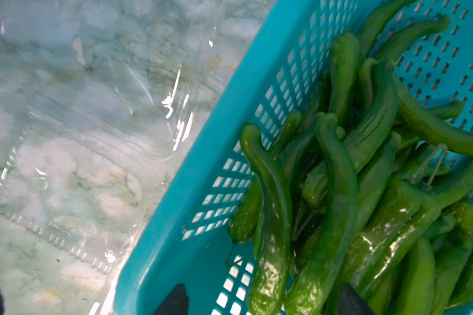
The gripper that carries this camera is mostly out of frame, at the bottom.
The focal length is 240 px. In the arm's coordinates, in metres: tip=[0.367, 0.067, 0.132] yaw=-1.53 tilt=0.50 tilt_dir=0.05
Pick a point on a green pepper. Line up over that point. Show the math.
Green pepper: pixel (243, 220)
Going straight down, the gripper lands at: (254, 263)
Error right in the picture: about -0.008 m
Error up in the picture: about 0.013 m
Picture right, in the arm's axes = (cos(yaw), sin(yaw)) = (cos(-1.53), sin(-1.53)) = (0.041, -0.999)
Picture up, in the arm's axes = (-sin(yaw), cos(yaw)) = (0.999, 0.041)
Move = error right * picture right + error up * picture up = -0.008 * (0.041, -0.999) + 0.013 * (0.999, 0.041) = (0.013, 0.009) m
New position = tip + move = (0.367, 0.067) + (0.013, 0.009) = (0.380, 0.076) m
Distance to move = sqrt(0.013^2 + 0.009^2) = 0.016 m
Lined up to begin with (within 0.02 m)? 0.016 < 0.02, so yes
